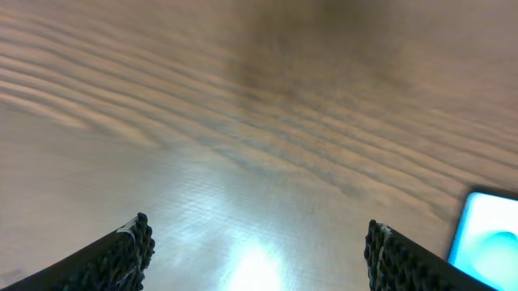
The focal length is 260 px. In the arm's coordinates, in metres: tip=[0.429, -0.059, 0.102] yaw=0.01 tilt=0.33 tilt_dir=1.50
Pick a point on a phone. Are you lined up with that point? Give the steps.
Phone: at (482, 255)
Spot straight below the gripper: (255, 166)
Gap right in the picture ≈ 0.194 m
Gap up in the picture ≈ -0.073 m
Picture right, in the arm's axes = (cos(yaw), sin(yaw)) = (cos(0.01), sin(0.01)) = (1.000, 0.010)
Picture up, in the arm's axes = (-sin(yaw), cos(yaw)) = (-0.010, 1.000)
Move = gap right * picture right + gap up * picture up = 0.194 * (1.000, 0.010) + (-0.073) * (-0.010, 1.000) = (0.195, -0.071) m
New position = tip + move = (0.429, -0.059) + (0.195, -0.071) = (0.624, -0.130) m
Distance to move = sqrt(0.195^2 + (-0.071)^2) = 0.208 m
Lined up (within 0.02 m)? 0.208 >= 0.02, so no
